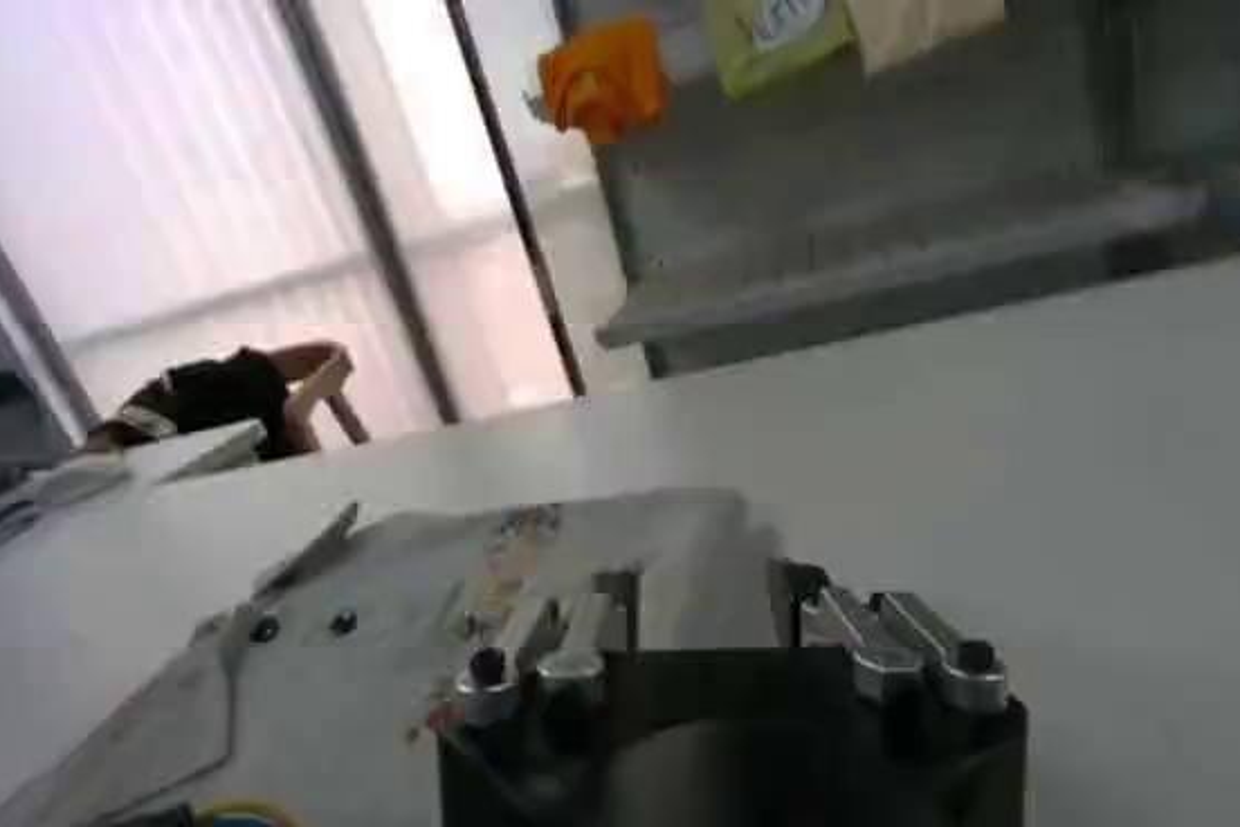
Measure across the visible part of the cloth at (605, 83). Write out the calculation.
Physical size ≈ 18.8 cm
Edges: (544, 99), (664, 69)
Apparent size = √((664 - 544)² + (99 - 69)²) = 124 px
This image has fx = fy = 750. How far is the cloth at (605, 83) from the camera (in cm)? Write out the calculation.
Depth = focal length × physical size / apparent size = 750 × 18.8 / 124 = 113.7 cm
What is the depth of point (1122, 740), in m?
0.215
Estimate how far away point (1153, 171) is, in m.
1.156
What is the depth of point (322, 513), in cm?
58.0
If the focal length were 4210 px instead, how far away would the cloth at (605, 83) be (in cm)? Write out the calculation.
Depth = focal length × physical size / apparent size = 4210 × 18.8 / 124 = 638.3 cm
